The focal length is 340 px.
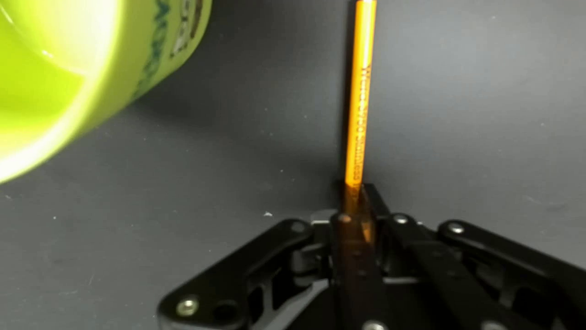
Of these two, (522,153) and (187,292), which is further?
(522,153)

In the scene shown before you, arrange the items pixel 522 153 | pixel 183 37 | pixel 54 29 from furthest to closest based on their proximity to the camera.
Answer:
pixel 522 153, pixel 54 29, pixel 183 37

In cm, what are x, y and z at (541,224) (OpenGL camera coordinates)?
(14.8, -3.5, -20.1)

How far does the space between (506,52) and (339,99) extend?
0.081 meters

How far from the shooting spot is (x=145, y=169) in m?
0.165

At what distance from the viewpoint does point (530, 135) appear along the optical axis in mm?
177

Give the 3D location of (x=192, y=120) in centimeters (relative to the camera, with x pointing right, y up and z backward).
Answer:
(-4.8, 2.1, -15.7)

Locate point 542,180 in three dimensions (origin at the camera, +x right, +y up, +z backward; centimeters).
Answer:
(13.9, -0.8, -18.9)

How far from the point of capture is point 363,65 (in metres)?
0.142

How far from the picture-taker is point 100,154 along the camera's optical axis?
6.29 inches

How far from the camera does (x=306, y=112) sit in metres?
0.160

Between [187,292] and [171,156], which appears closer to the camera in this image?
[187,292]

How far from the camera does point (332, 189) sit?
0.178 m

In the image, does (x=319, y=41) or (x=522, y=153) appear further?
(x=522, y=153)

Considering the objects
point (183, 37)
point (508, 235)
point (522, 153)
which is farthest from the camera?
point (508, 235)

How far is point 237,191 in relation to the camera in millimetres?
174

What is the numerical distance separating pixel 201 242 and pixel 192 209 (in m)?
0.021

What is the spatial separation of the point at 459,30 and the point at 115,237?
19.9cm

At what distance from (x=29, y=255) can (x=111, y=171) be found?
0.071 meters

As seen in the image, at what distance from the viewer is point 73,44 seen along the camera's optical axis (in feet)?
0.427

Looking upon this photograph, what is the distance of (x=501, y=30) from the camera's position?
153mm

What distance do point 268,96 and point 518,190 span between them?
5.90 inches

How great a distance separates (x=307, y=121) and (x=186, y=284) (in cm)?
9.5
